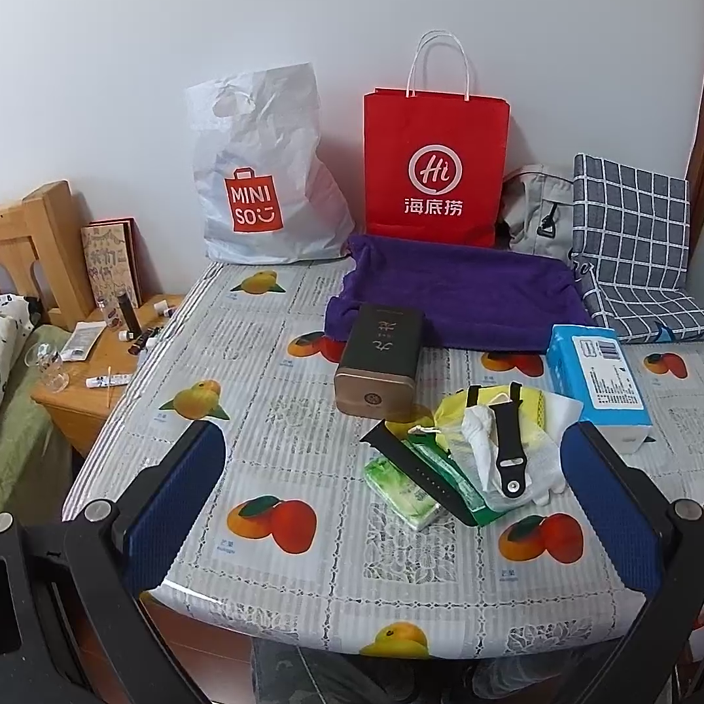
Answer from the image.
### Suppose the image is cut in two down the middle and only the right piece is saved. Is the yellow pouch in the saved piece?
yes

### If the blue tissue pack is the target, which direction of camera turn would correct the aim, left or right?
right

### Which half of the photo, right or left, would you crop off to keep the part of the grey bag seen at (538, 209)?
left

